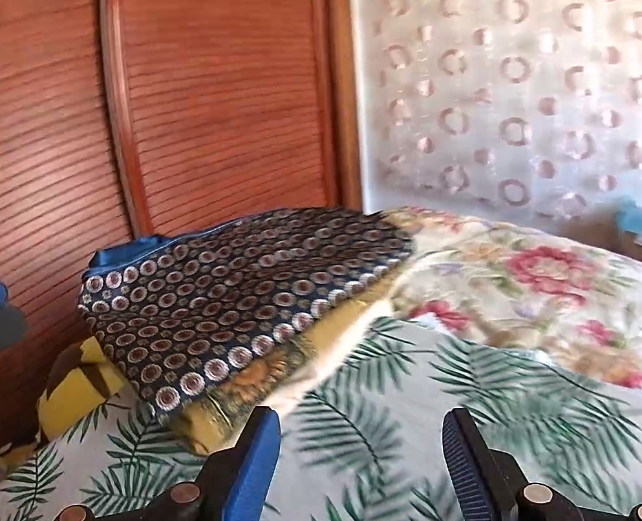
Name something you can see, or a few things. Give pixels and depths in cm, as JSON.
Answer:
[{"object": "navy garment", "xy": [235, 303], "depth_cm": 32.6}]

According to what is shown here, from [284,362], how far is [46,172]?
65.7 centimetres

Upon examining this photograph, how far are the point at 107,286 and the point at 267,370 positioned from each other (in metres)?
0.161

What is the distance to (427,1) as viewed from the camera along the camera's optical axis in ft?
5.384

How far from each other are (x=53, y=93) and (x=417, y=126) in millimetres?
1735

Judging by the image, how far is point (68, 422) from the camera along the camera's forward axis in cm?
45.1

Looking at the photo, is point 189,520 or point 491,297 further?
point 491,297

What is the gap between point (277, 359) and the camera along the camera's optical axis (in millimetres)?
310

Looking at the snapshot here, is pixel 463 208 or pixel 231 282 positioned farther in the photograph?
pixel 463 208

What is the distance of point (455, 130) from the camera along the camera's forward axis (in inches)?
72.74

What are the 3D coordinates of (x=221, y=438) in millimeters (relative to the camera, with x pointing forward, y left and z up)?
(262, 73, -123)

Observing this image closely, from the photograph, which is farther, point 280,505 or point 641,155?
point 641,155

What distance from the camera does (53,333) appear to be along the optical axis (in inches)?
27.71

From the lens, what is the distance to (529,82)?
1517 millimetres

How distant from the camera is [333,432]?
0.966 ft

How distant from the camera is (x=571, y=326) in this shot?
0.752m

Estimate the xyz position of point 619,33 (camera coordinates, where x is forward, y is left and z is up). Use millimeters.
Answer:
(1147, -1189, 1030)

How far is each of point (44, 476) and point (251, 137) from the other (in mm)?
903
